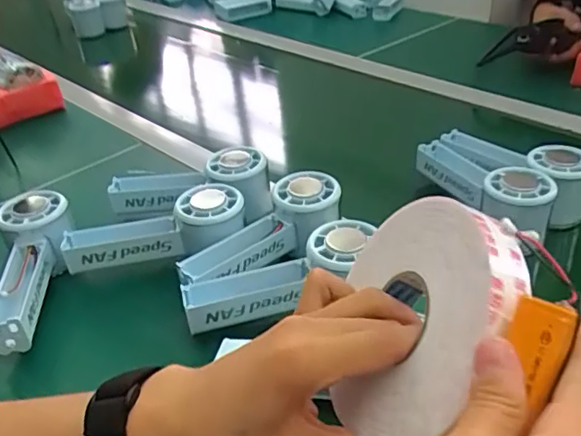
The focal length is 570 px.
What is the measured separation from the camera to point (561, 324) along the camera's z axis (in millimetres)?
188

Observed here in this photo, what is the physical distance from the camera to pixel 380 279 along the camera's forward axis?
10.76 inches

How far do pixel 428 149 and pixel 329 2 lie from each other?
0.68m

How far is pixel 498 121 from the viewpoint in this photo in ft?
2.44

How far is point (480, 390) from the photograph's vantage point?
185 mm

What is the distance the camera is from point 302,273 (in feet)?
1.40

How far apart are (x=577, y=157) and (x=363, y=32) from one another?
68.0 cm

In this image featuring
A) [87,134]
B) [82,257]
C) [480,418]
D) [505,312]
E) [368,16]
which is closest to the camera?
[480,418]

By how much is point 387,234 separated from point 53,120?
0.64 m

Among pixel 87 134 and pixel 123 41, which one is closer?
pixel 87 134

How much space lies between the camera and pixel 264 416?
0.24 m

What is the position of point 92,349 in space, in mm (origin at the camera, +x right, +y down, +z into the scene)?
(-148, 99, 425)

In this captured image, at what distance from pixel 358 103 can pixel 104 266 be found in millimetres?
559

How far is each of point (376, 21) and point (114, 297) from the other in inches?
32.50

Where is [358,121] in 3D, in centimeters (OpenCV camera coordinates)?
(11.4, -16.2, 95.3)

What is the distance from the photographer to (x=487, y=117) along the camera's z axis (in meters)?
0.76

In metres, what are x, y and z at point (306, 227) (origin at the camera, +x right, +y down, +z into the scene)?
(0.013, 0.008, 0.463)

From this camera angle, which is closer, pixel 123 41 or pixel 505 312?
pixel 505 312

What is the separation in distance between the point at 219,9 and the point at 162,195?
725 mm

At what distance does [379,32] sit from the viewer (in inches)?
42.28

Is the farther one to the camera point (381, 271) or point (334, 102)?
point (334, 102)

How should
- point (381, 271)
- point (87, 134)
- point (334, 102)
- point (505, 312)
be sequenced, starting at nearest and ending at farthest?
point (505, 312) → point (381, 271) → point (87, 134) → point (334, 102)

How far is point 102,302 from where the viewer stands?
1.538 ft
